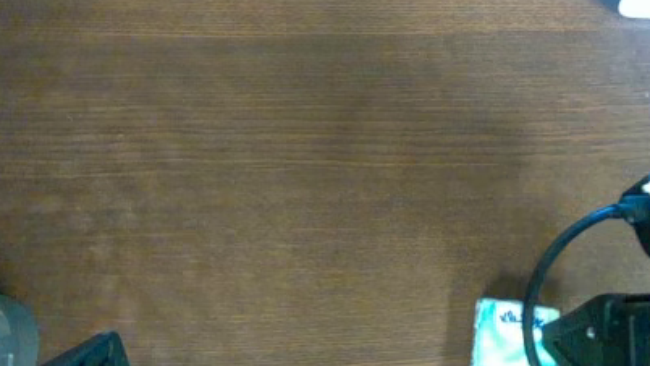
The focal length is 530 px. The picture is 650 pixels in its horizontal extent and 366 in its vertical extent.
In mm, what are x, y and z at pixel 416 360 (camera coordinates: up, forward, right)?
(-124, 364, 65)

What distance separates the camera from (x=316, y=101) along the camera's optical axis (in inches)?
15.88

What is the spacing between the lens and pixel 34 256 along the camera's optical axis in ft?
1.333

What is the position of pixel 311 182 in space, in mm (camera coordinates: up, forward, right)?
(1, 394, -9)

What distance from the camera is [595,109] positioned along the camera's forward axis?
0.378 meters

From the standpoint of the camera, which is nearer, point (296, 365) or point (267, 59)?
point (296, 365)

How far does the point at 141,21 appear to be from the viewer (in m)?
0.429

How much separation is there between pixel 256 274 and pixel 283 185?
0.067m

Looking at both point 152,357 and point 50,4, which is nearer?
point 152,357

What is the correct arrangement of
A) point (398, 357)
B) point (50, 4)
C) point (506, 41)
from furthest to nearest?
point (50, 4)
point (506, 41)
point (398, 357)

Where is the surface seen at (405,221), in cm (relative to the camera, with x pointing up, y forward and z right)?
(-2.8, 38.1, 5.9)

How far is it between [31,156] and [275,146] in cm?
18.2

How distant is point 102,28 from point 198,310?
0.231 metres

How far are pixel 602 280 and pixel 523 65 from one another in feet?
0.564

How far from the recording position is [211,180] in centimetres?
40.2

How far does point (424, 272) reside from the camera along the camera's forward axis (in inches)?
14.71

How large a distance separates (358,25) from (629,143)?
22.8 centimetres

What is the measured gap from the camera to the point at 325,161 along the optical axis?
15.55 inches

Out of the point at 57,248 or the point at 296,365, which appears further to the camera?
the point at 57,248

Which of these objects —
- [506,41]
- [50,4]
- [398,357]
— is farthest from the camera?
[50,4]

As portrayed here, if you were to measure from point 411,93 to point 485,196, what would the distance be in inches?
3.80

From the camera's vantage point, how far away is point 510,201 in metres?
0.375

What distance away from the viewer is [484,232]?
1.225 ft
